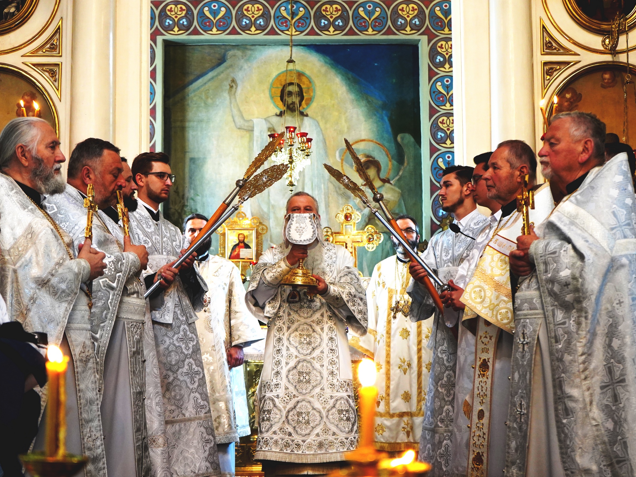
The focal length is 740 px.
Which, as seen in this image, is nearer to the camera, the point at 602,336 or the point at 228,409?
the point at 602,336

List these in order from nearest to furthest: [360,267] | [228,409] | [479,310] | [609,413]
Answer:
[609,413] → [479,310] → [228,409] → [360,267]

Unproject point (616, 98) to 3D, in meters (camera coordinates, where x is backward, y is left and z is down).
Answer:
(-8.14, -3.25, -1.52)

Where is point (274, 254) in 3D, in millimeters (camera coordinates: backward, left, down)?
(-5899, 349, 128)

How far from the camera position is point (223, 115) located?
9.97m

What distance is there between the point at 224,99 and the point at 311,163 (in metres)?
1.46

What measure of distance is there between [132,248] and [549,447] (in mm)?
2627

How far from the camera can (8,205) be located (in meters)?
3.61

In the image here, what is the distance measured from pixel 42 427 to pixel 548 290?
8.36 ft

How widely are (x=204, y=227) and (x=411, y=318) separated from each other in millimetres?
1741

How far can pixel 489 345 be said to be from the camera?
4337 mm

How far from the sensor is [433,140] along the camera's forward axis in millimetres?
9576

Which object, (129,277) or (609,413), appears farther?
(129,277)

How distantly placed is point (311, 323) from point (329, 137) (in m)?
4.83

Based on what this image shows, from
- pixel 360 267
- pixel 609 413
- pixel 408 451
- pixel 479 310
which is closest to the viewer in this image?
pixel 408 451

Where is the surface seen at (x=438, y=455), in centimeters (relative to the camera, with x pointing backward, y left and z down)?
(-519, -84, 151)

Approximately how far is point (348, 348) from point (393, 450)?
1621 millimetres

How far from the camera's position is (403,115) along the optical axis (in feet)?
32.6

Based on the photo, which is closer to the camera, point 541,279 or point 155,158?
point 541,279

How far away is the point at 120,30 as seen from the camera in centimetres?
867

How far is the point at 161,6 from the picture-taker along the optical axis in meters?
9.69

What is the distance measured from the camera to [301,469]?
17.5 ft

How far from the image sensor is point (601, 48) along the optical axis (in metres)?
8.23
